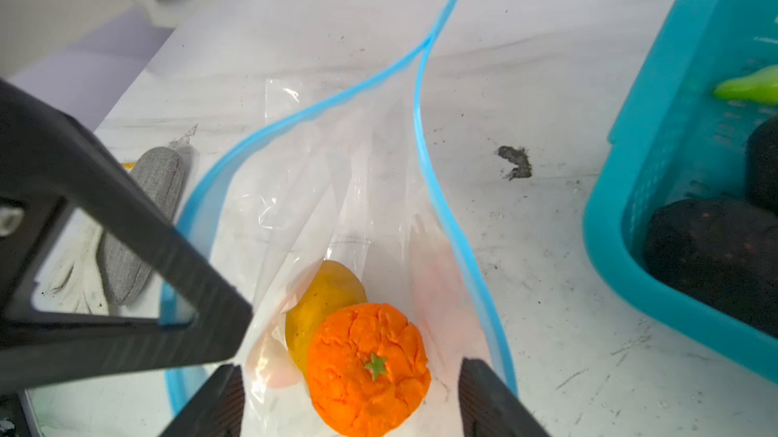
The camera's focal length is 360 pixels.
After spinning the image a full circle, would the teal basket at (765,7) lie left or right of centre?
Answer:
right
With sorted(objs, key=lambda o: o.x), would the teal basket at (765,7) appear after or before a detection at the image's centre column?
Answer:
after
